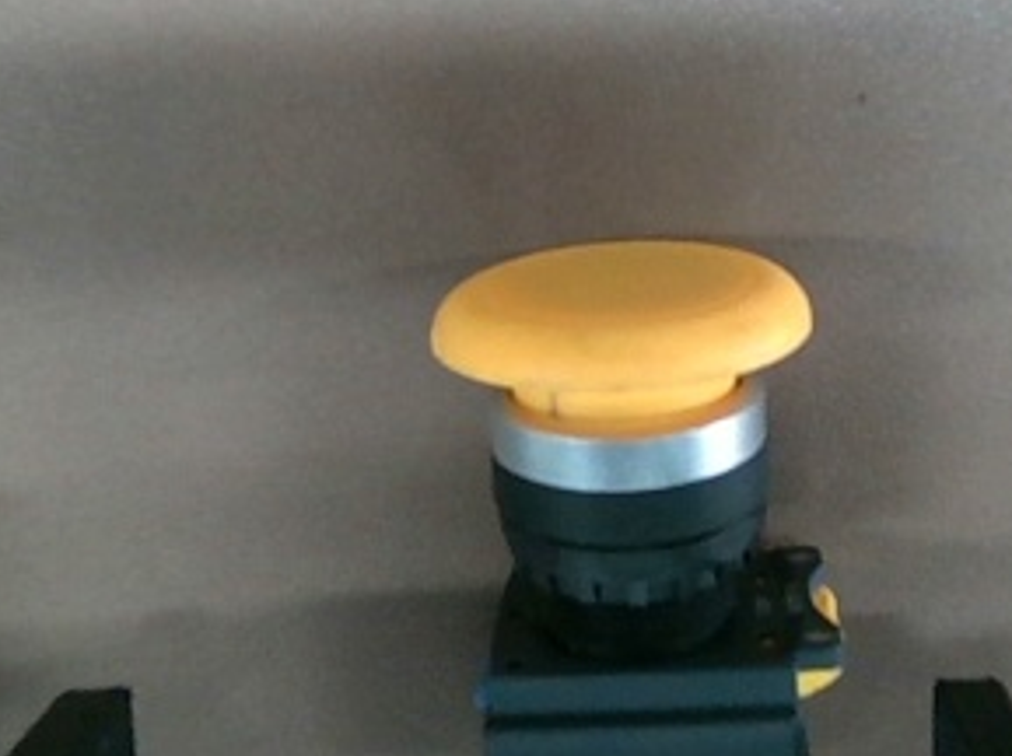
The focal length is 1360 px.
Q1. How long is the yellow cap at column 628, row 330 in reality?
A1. 3.8 centimeters

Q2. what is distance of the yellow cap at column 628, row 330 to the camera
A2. 13.5 centimeters

